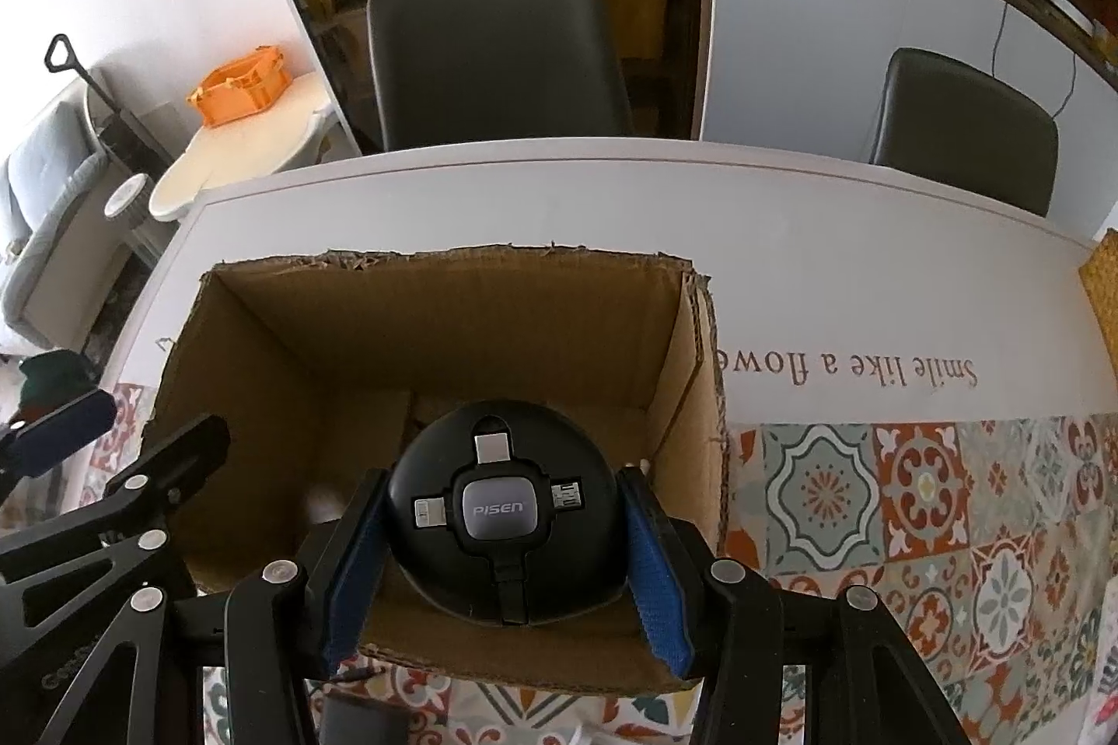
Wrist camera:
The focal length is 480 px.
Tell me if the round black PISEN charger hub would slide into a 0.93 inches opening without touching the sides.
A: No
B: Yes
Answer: A: No
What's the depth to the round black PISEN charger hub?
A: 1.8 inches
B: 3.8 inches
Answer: B: 3.8 inches
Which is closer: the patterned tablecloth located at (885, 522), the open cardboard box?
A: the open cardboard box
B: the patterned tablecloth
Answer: A: the open cardboard box
